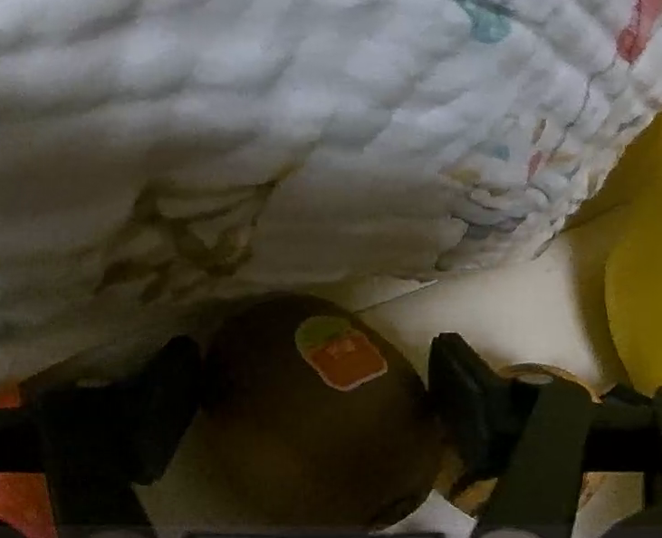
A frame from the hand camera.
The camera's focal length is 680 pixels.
Query: Please report the distance between the lens and the spot at (81, 196). A rough figure will do.
Result: roughly 81 millimeters
Query: Please report the distance between the lens and the spot at (535, 114). A rough figure will do.
Result: roughly 129 millimeters
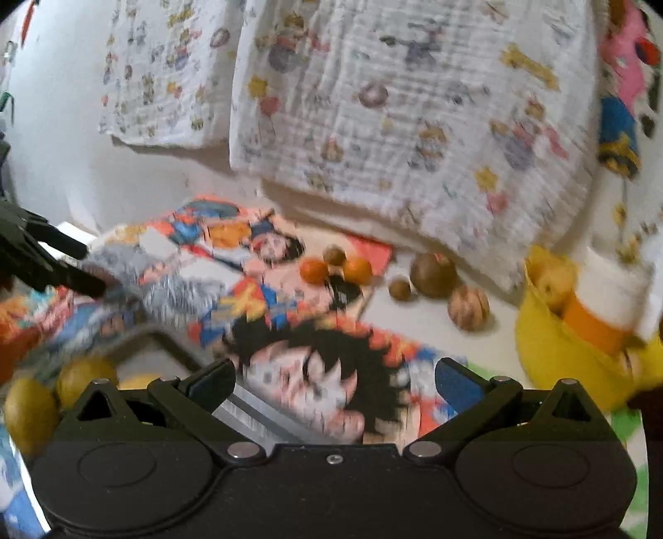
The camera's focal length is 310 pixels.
Query: Please report the distance between the lens and the spot at (202, 264). A rough figure will do.
Result: roughly 371 millimeters
Query: Please report the distance between the lens and the spot at (190, 402). A rough figure will do.
Result: roughly 71 millimeters
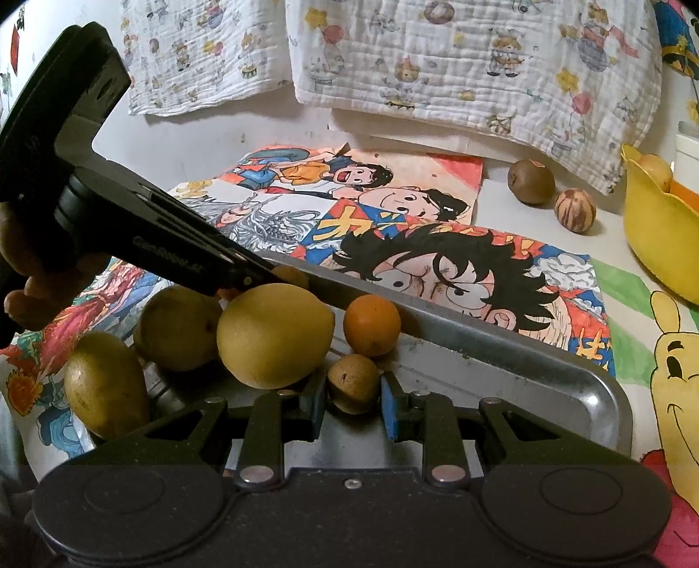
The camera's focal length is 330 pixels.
Query: Please report the distance between the lens and the spot at (326, 448). A rough figure will do.
Result: roughly 150 millimeters
Query: Please report the distance between the lens and the spot at (233, 181). A rough figure will do.
Result: roughly 414 millimeters
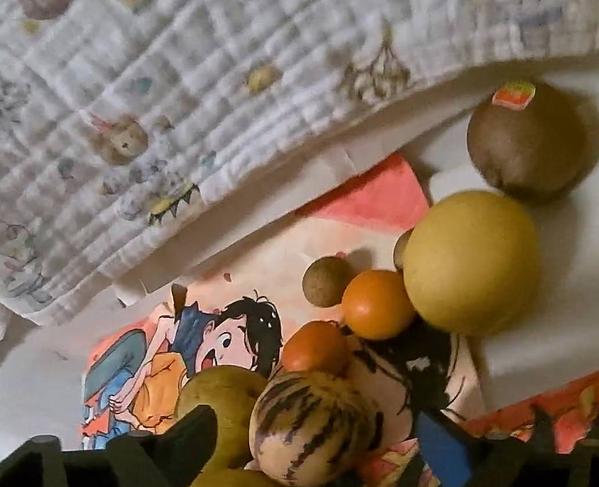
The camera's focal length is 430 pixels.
Query: Please report the distance between the lens and the spot at (23, 365). A rough figure will do.
Result: roughly 452 millimeters
Query: Please report the distance between the lens and the spot at (394, 204). A rough figure will do.
Result: roughly 249 millimeters
